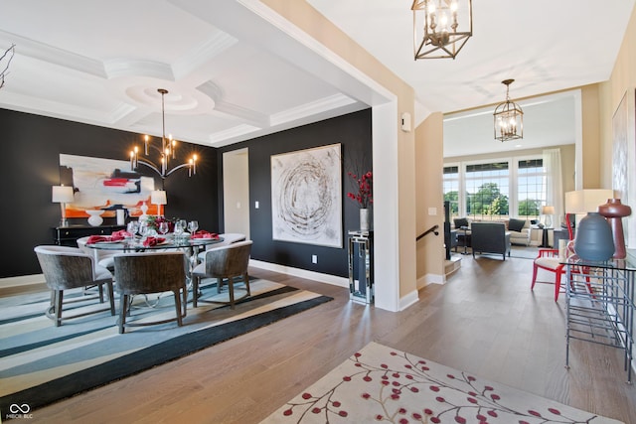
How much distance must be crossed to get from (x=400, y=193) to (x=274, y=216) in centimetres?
264

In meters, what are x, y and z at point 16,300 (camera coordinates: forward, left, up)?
(3.62, 3.78, -1.11)

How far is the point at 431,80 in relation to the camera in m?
3.35

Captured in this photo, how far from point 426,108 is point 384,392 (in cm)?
386

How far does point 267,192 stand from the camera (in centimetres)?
541

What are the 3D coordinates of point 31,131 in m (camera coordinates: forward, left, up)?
(4.40, 4.37, 1.23)

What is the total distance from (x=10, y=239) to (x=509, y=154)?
12009 millimetres

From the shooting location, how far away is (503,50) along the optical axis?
8.86 ft

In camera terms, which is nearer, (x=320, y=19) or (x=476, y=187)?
(x=320, y=19)

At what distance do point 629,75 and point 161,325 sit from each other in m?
4.72

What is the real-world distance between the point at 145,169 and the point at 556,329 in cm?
650

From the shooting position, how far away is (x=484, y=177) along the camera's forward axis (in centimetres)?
983

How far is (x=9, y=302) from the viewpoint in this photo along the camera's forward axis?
354cm

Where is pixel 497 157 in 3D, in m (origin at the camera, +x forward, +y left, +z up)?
(9.45, -5.88, 1.79)

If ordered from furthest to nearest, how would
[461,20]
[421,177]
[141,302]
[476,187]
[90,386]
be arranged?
1. [476,187]
2. [421,177]
3. [141,302]
4. [461,20]
5. [90,386]

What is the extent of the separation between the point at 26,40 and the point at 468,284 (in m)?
5.84

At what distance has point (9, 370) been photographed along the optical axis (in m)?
2.10

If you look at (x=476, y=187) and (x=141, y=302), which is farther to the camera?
(x=476, y=187)

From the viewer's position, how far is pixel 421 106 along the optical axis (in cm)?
419

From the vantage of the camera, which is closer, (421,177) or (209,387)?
(209,387)

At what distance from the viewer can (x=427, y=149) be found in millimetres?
4484

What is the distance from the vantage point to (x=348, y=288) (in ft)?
13.7

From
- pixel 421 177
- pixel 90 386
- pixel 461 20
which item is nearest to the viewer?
pixel 90 386
